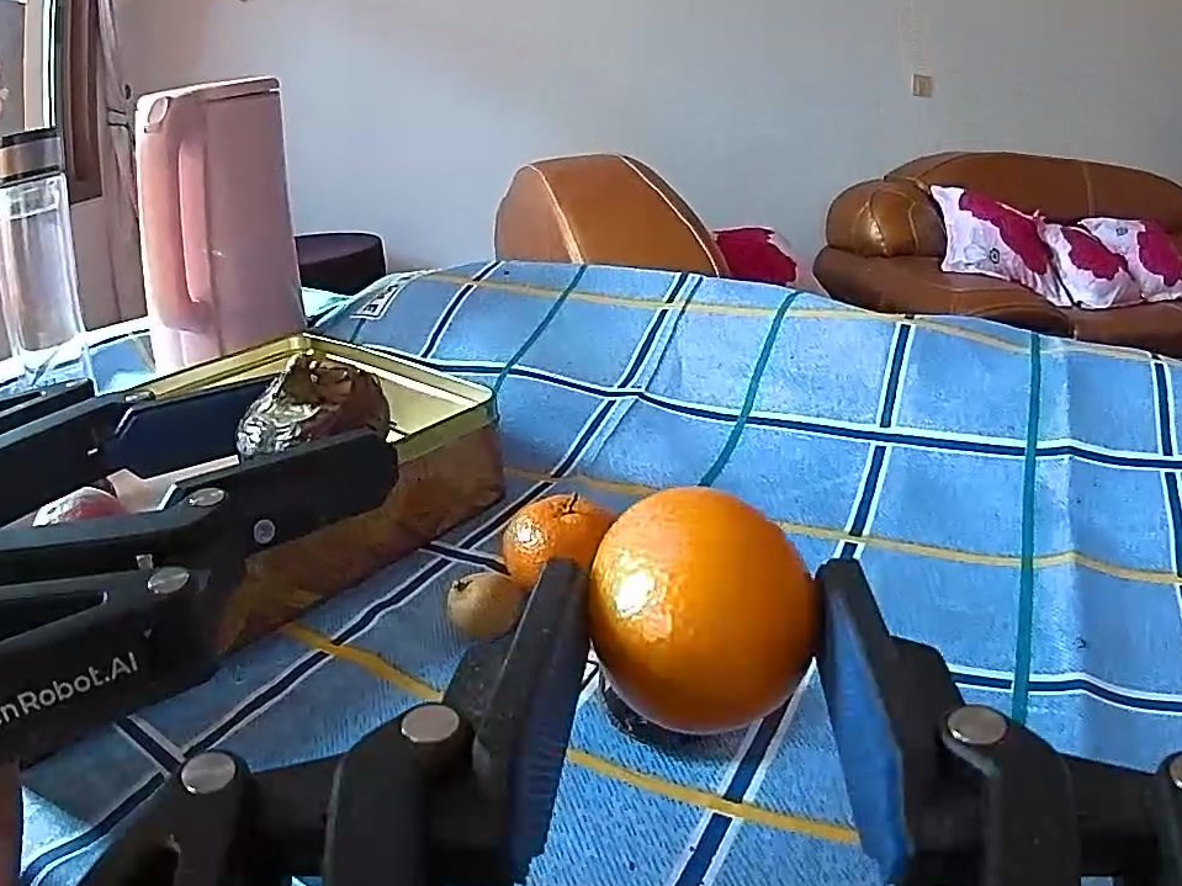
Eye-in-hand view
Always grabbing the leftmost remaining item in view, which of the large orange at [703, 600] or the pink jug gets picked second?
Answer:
The large orange
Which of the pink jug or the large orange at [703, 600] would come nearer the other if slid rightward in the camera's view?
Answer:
The pink jug
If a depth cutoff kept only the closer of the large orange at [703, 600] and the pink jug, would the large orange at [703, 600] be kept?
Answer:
Yes
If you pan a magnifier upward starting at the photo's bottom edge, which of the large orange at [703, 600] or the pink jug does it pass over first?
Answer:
The large orange
